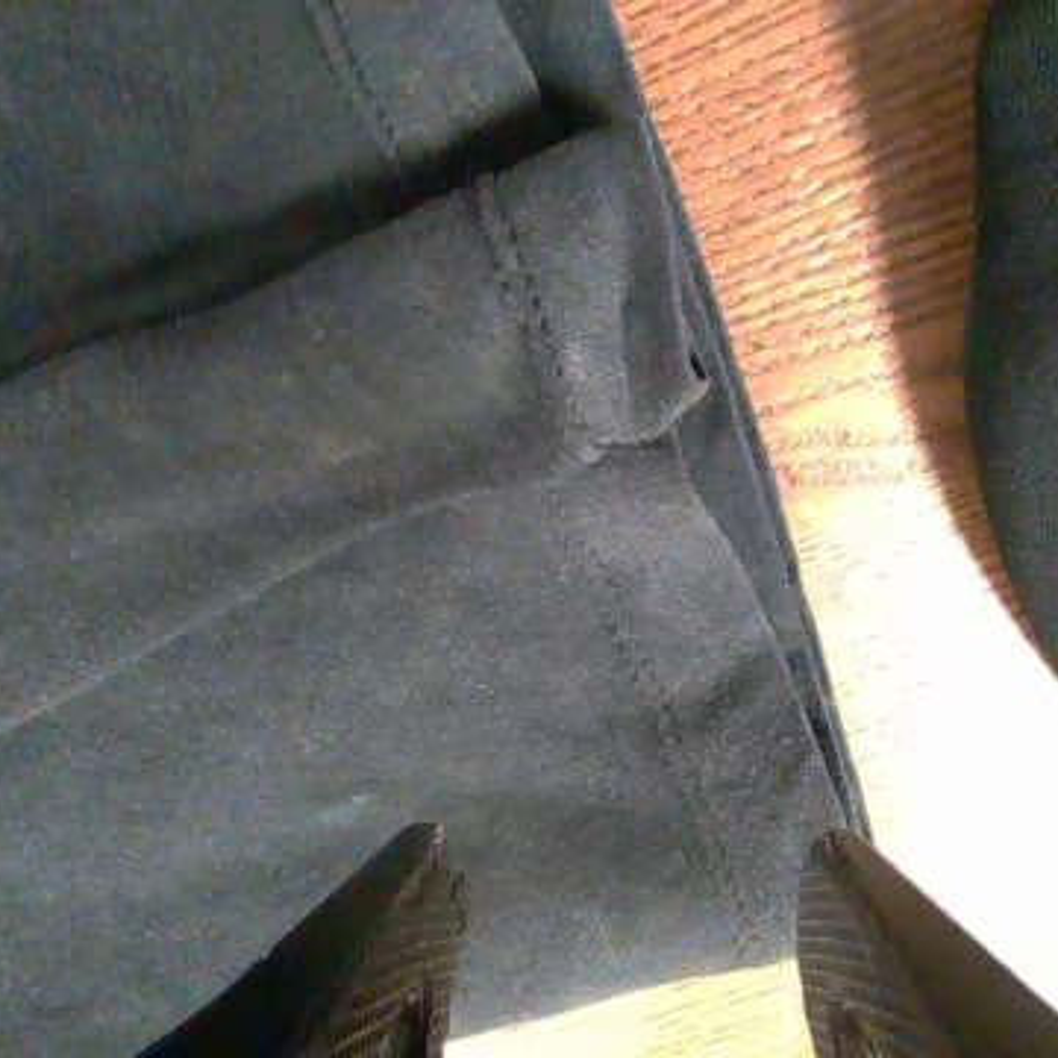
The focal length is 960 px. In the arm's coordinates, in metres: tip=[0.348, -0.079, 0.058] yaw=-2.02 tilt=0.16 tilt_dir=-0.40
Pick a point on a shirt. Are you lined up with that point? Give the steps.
Shirt: at (224, 589)
Going straight down, the gripper lands at: (630, 649)
Gap right in the image ≈ -0.064 m
Gap up in the image ≈ 0.010 m
Image right, in the arm's axes = (cos(yaw), sin(yaw)) = (cos(-2.02), sin(-2.02)) = (-0.434, -0.901)
Image up, in the arm's axes = (-sin(yaw), cos(yaw)) = (0.901, -0.434)
Move = gap right × image right + gap up × image up = -0.064 × (-0.434, -0.901) + 0.010 × (0.901, -0.434) = (0.037, 0.053) m
Target = tip + move = (0.348, -0.079) + (0.037, 0.053) = (0.385, -0.026) m
Distance to move = √(0.037² + 0.053²) = 0.065 m
Lined up (within 0.02 m)? 0.065 ≥ 0.02, so no
